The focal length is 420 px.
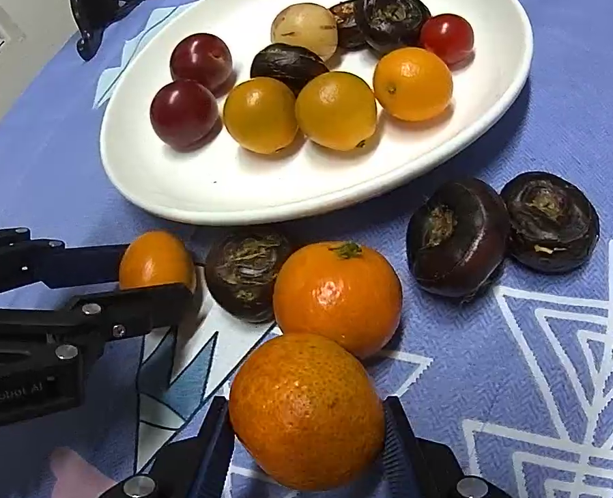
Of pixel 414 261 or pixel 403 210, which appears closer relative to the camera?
pixel 414 261

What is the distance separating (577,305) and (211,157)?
0.620 feet

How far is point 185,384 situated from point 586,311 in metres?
0.16

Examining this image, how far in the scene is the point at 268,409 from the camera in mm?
93

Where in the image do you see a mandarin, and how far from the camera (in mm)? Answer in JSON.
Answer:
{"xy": [305, 409], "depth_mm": 91}

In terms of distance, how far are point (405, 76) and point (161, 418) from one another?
17.8cm

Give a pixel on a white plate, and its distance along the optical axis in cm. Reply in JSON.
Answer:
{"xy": [196, 190], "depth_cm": 20.7}

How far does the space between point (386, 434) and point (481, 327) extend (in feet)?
0.21

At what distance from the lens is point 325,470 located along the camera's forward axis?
9.0 cm

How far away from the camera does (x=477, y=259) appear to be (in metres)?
0.12

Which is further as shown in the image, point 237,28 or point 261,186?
point 237,28

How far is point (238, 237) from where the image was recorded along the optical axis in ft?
0.55

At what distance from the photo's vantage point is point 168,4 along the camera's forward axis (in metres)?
0.41

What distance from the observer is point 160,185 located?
209 millimetres

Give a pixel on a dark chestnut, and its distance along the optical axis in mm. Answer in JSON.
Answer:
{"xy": [246, 273], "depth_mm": 159}

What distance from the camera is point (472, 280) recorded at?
0.13 metres

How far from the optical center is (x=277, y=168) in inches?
7.91

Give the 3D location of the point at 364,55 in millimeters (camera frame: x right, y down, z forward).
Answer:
(33, -114, 227)

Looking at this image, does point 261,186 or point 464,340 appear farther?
point 261,186

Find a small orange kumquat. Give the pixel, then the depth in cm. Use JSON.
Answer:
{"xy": [155, 259], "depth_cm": 17.0}

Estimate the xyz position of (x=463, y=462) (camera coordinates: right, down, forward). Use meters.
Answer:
(0.052, 0.069, 0.119)
